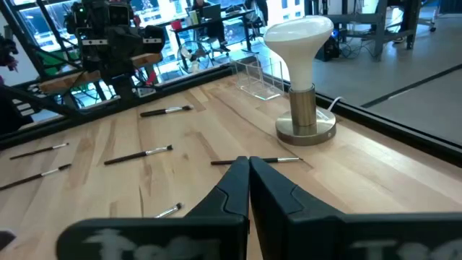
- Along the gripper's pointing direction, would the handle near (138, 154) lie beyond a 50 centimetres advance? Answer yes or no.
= no
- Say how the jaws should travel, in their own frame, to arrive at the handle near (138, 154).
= left by 18.1 centimetres, down by 14.5 centimetres and forward by 29.7 centimetres
